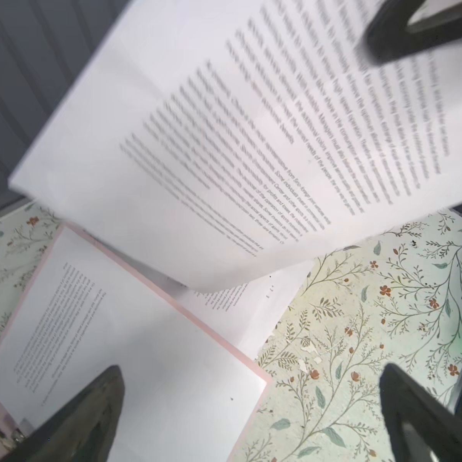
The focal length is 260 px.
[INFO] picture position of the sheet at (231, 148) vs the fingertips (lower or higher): higher
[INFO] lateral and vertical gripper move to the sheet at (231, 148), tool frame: 1 cm to the left, 6 cm up
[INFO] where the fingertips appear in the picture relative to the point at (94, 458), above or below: above
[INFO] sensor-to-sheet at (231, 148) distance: 15 cm
